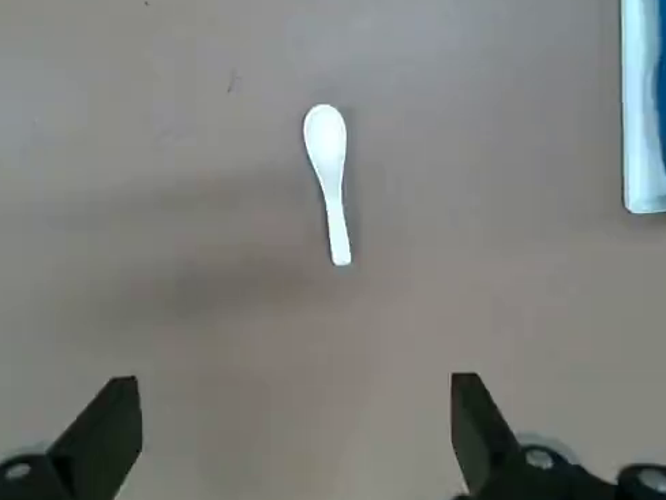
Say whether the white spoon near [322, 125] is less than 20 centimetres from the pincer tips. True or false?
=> false
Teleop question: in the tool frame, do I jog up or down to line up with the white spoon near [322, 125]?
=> up
